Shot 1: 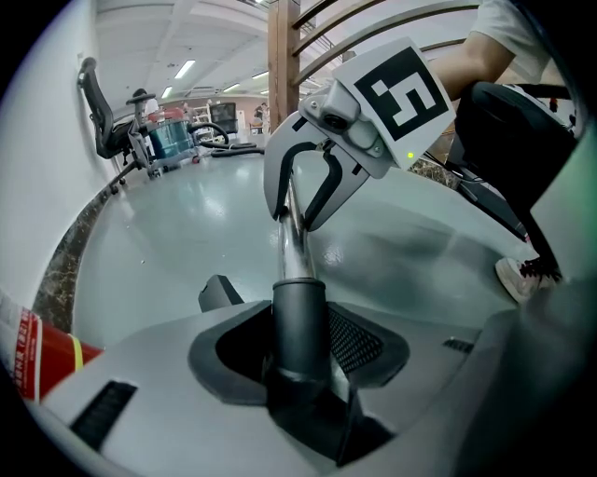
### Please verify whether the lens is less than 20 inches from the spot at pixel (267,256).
yes

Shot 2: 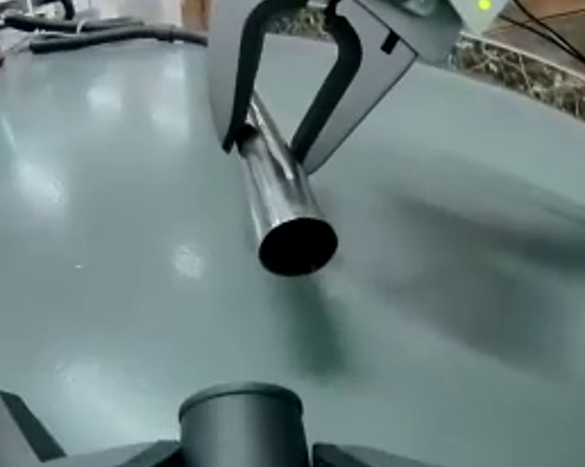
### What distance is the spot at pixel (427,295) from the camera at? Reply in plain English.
That's 8.6 inches.

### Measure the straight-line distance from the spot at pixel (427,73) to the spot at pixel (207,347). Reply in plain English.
Best guess: 34.2 inches.

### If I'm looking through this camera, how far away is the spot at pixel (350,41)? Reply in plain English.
Roughly 7.2 inches.

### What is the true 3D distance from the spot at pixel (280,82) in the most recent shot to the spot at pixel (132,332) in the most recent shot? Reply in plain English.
Straight line: 20.4 inches.

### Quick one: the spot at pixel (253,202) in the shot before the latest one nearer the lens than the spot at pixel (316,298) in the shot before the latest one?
no

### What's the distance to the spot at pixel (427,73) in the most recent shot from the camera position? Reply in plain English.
The depth is 31.7 inches.

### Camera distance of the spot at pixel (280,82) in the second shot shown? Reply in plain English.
The camera is 22.6 inches from the spot at pixel (280,82) in the second shot shown.

